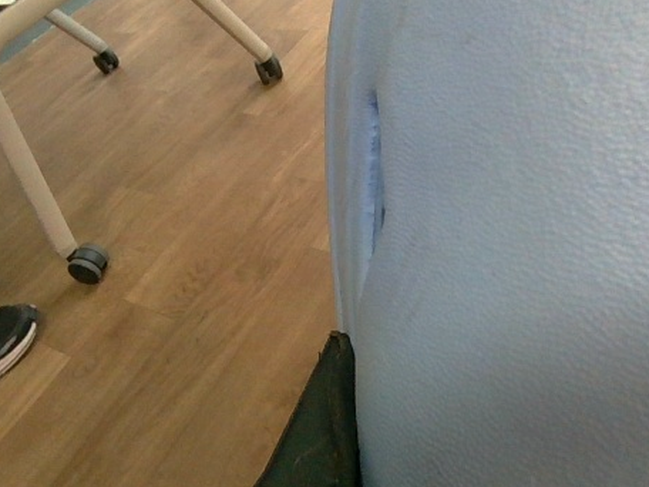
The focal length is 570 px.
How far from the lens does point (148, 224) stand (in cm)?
93.2

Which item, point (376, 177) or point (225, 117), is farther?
point (225, 117)

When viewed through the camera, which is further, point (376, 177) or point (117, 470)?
point (117, 470)

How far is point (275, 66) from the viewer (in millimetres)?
1096

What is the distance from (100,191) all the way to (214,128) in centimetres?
24.5

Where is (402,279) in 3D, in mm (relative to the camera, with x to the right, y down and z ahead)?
(9, 4, 70)

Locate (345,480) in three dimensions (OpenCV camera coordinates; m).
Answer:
(0.002, 0.026, 0.063)

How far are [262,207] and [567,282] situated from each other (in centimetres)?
84.5

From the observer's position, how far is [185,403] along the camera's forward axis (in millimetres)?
683

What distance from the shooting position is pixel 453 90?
0.07 m

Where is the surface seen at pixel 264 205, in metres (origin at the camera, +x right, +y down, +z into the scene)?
(-0.095, -0.059, 0.889)

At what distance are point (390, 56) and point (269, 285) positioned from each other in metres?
0.71

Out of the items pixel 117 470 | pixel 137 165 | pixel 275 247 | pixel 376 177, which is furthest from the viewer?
pixel 137 165

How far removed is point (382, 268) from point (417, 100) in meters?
0.02

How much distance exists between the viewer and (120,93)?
1324 mm

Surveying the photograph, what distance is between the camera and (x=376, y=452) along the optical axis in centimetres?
7.1

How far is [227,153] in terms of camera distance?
1.03 metres

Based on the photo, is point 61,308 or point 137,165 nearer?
point 61,308

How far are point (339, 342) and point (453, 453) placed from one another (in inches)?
0.84

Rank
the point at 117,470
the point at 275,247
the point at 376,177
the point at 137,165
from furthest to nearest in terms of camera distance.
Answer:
the point at 137,165
the point at 275,247
the point at 117,470
the point at 376,177

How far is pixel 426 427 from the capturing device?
2.57 inches

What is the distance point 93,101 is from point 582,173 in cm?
144.0

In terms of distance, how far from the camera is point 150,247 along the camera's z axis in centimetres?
89.1
